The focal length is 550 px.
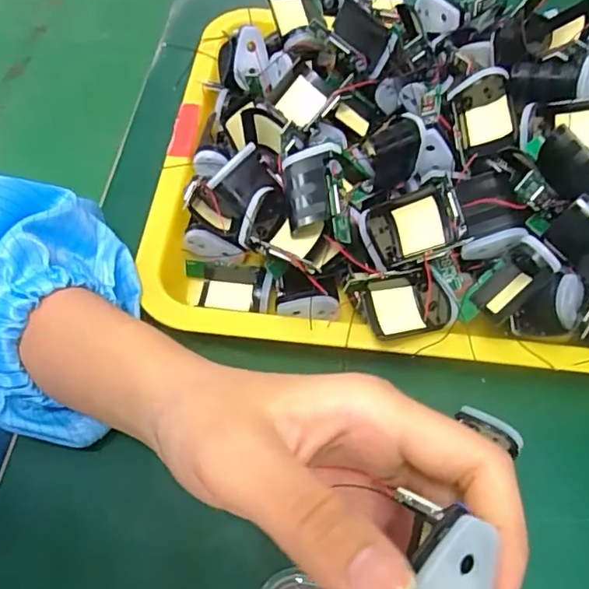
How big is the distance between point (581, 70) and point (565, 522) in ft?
0.794

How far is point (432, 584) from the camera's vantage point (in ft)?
0.397

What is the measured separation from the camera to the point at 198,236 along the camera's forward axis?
32.5 centimetres

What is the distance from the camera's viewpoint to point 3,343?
0.820 feet

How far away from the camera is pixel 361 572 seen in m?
0.120

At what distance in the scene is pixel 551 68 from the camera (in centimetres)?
31.0

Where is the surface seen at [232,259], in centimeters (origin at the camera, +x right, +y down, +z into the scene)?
(-3.5, -2.0, 32.5)

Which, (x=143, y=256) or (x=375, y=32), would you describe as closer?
(x=143, y=256)

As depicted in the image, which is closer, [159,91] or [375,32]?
[375,32]

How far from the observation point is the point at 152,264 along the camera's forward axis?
31.3cm

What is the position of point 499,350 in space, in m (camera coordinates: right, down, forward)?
(0.109, 0.030, 0.282)

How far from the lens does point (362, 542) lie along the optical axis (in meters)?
0.124

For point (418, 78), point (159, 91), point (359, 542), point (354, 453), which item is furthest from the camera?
point (159, 91)

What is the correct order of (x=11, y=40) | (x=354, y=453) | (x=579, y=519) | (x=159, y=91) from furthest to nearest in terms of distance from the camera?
1. (x=11, y=40)
2. (x=159, y=91)
3. (x=579, y=519)
4. (x=354, y=453)

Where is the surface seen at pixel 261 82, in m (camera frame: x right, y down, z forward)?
(-0.019, -0.129, 0.350)

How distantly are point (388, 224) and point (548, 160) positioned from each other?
0.283 ft

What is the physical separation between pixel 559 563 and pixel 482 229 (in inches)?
6.80

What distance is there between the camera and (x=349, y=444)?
0.162 meters

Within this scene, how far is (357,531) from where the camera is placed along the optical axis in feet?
0.412

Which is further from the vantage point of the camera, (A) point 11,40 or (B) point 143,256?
(A) point 11,40

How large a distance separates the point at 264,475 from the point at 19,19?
192.5 centimetres

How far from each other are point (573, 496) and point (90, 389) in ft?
0.798

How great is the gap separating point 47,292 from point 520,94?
280mm
